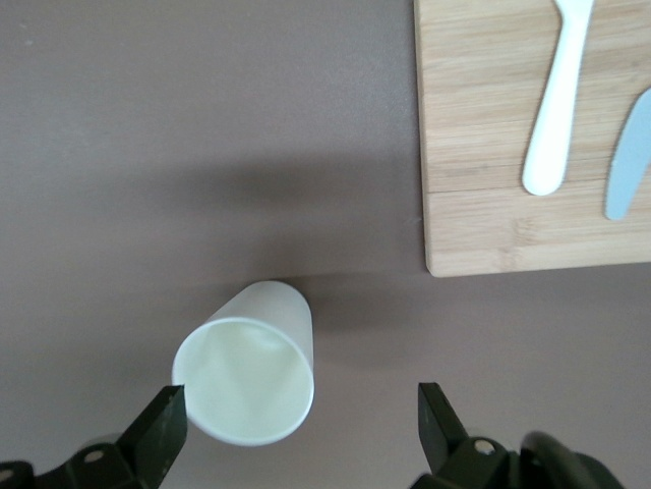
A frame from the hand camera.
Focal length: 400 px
In this image, which is closer: the spot at pixel x=600, y=123 or the spot at pixel x=179, y=229?
Answer: the spot at pixel x=600, y=123
Determine whether the spot at pixel x=597, y=245 is located at a distance greater than 0.4 m from the camera.
Answer: nope
Okay, the spot at pixel x=366, y=59 versus the spot at pixel x=28, y=424: which one's closer to the camera?
Answer: the spot at pixel x=366, y=59
how far away is the spot at pixel x=547, y=124 from the camera in this shot
No need to be exact.
Answer: about 0.22 m
Find the real distance, not the image one, between the spot at pixel x=129, y=22 and the spot at pixel x=600, y=123. No need to be exact.
Answer: about 0.28 m
